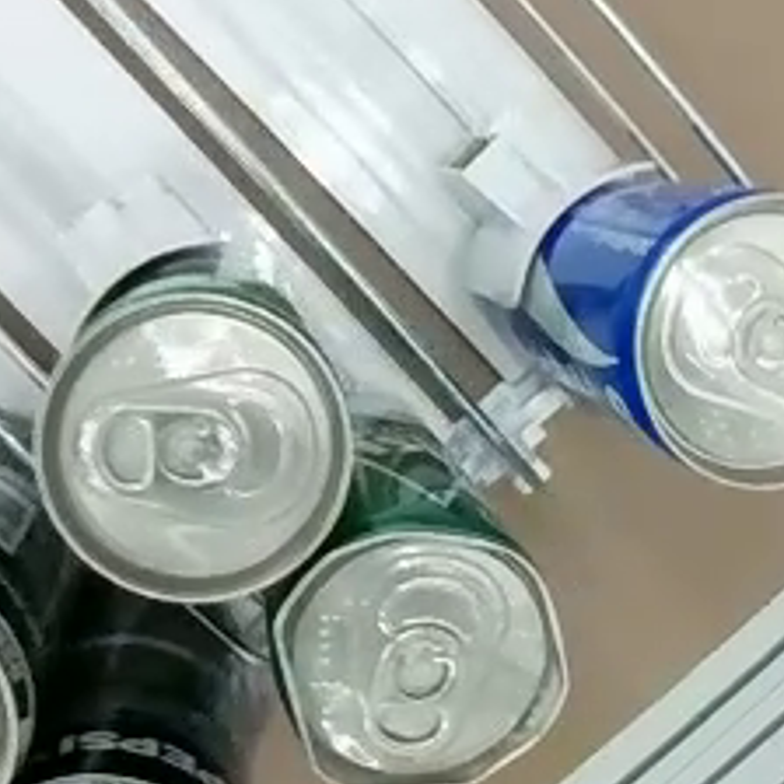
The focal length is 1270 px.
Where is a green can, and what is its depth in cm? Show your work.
Location: (421, 645)
Edges: (285, 691), (512, 540)
Apparent size = √((512 − 285)² + (691 − 540)²) = 273 px
Actual size ≈ 4.6 cm
Depth = focal length × actual size / apparent size = 1270 × 4.6 / 273 = 21.4 cm
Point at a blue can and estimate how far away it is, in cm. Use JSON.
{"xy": [733, 316], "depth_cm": 20.9}
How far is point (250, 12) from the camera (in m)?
0.315
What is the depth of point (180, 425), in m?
0.199
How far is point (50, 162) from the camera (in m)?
0.317
